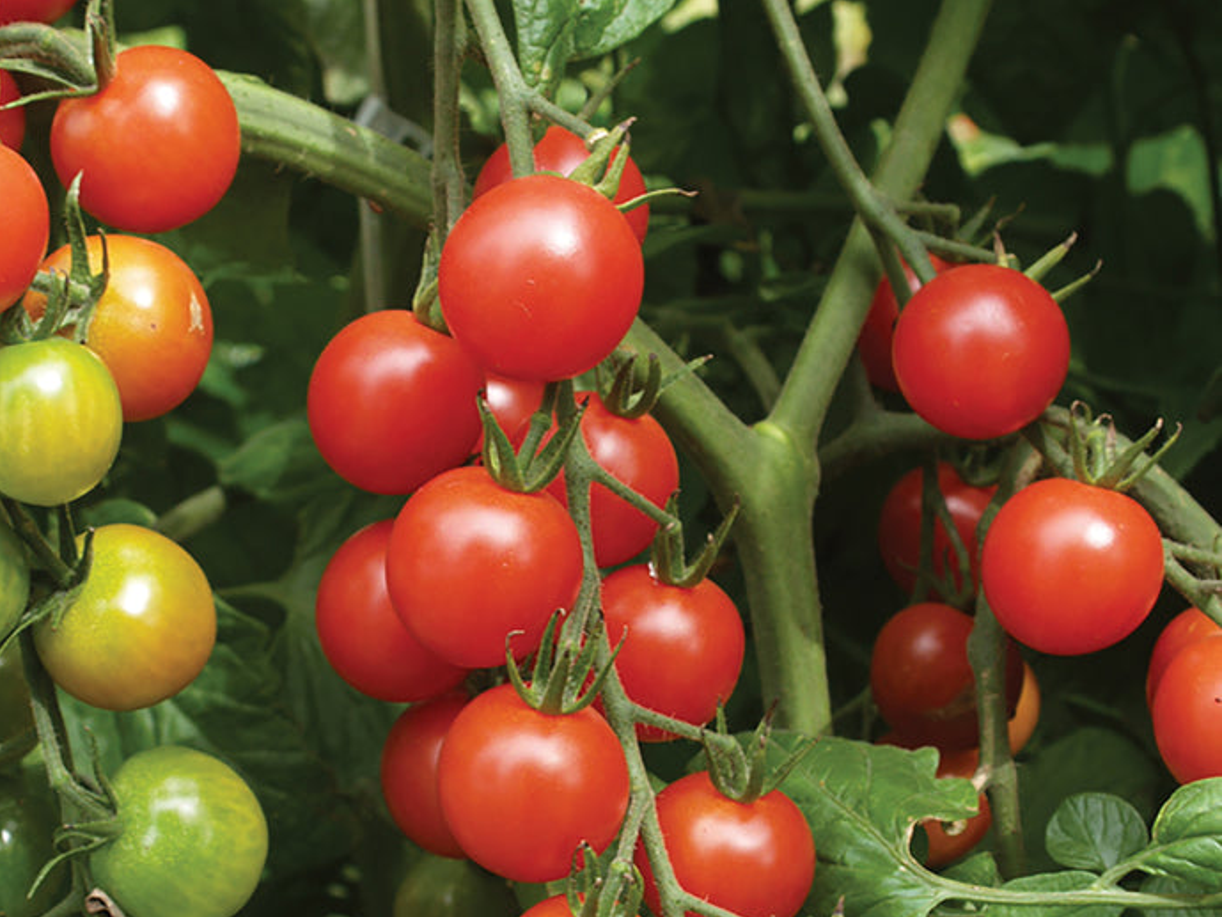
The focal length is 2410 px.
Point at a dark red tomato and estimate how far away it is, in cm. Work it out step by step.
Pixel: (541, 279)
Endpoints: (474, 355), (607, 201)
Span in the image = √((607 - 474)² + (355 - 201)²) = 203 px
Physical span ≈ 2.8 cm
Distance = focal length · physical span / span in the image = 2410 · 2.8 / 203 = 33.2 cm
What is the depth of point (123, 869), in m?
0.348
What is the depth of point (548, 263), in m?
0.323
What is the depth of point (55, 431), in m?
0.322
